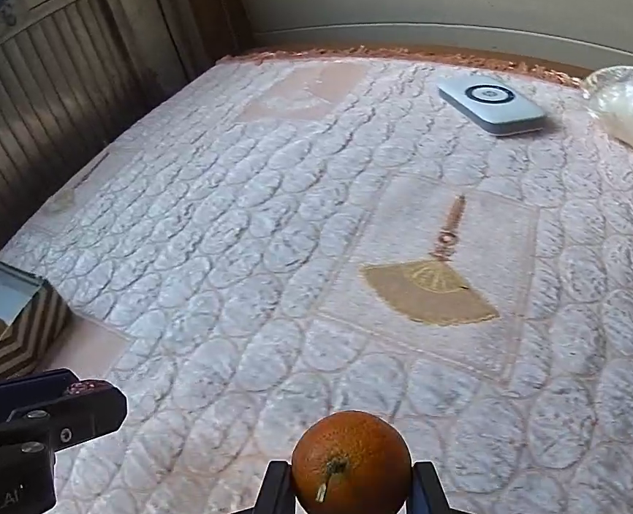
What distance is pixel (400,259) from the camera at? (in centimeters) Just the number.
25.2
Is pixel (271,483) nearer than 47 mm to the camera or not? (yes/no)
no
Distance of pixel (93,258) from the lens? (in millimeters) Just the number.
324
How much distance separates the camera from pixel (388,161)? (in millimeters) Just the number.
326
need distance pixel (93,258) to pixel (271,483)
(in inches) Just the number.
11.1
